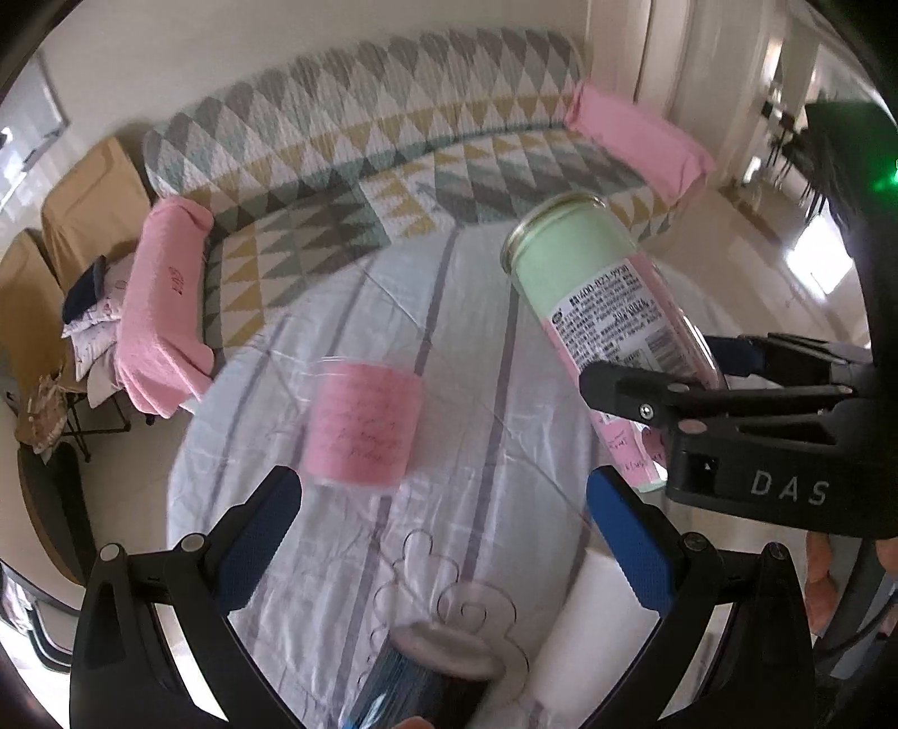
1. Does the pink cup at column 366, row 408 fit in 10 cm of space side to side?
Yes.
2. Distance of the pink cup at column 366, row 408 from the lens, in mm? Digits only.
178
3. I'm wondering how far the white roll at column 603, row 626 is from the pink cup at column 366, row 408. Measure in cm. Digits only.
16.8
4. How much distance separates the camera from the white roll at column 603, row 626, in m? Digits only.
0.118
